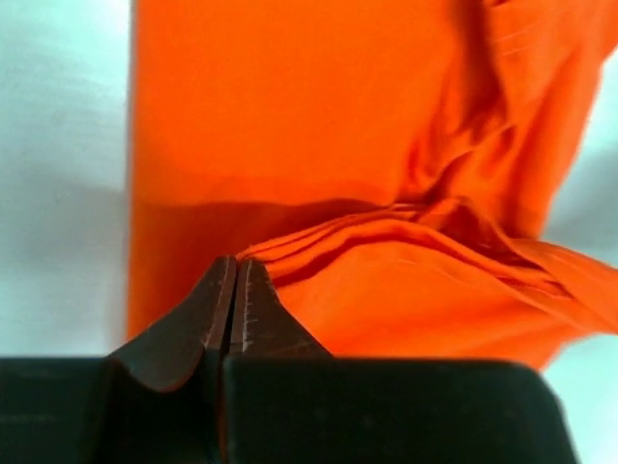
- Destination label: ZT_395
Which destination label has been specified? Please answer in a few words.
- ZT_395
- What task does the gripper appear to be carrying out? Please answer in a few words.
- Folding or lifting a cloth
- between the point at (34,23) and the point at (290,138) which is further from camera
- The point at (290,138).
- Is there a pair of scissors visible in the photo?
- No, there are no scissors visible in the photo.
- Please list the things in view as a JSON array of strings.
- ["orange cloth", "black gripper", "pale surface"]
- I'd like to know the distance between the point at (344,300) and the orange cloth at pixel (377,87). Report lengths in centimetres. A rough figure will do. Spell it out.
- Nine centimetres.
